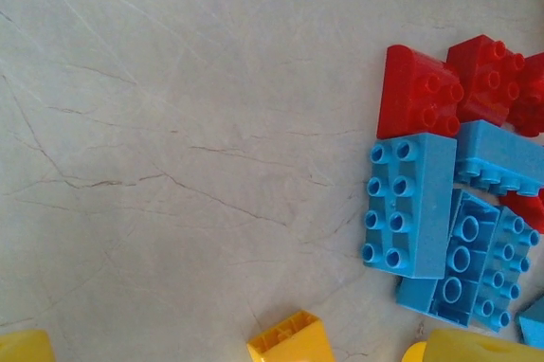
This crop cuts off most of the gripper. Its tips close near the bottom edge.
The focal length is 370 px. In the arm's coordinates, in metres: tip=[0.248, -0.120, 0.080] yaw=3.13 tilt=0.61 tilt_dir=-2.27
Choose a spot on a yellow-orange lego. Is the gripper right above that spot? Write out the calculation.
Yellow-orange lego: at (292, 355)
Going straight down, the gripper lands at: (173, 296)
Error right in the image ≈ 0.046 m
Error up in the image ≈ -0.026 m
Image right, in the arm's axes = (cos(yaw), sin(yaw)) = (cos(3.13), sin(3.13)) = (-1.000, 0.012)
Image up, in the arm's axes = (-sin(yaw), cos(yaw)) = (-0.012, -1.000)
Move = error right · image right + error up · image up = 0.046 · (-1.000, 0.012) + (-0.026) · (-0.012, -1.000) = (-0.046, 0.027) m
Goal = tip + move = (0.248, -0.120) + (-0.046, 0.027) = (0.202, -0.093) m
Length of the move = √((-0.046)² + 0.027²) = 0.053 m
Lined up (within 0.02 m)? 0.053 ≥ 0.02, so no
